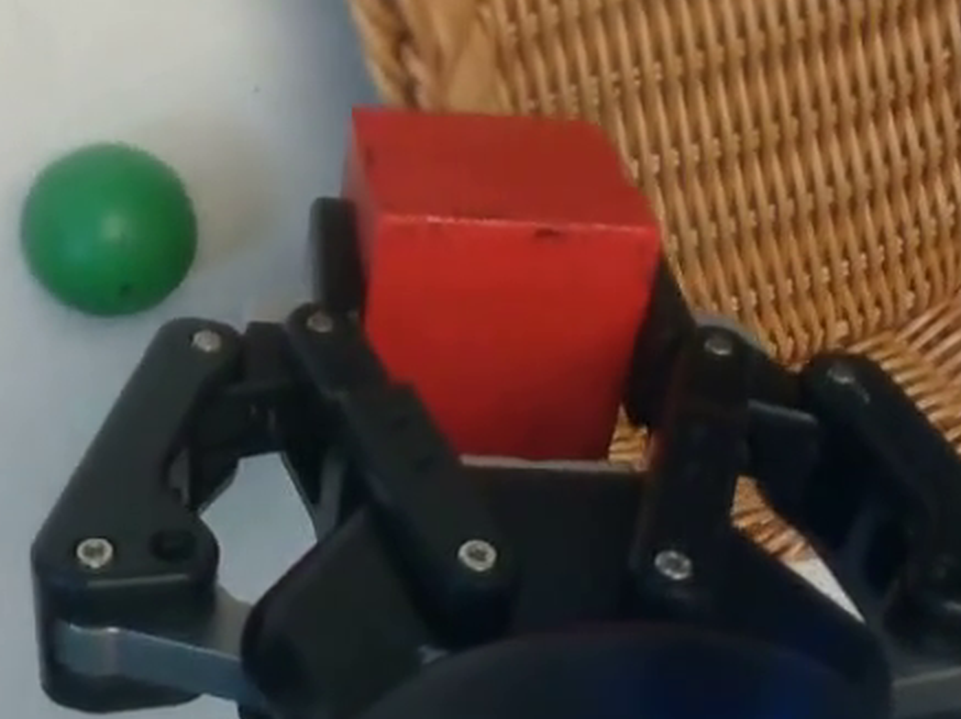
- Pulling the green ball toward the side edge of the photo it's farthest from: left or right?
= right
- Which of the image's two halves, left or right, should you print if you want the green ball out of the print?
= right
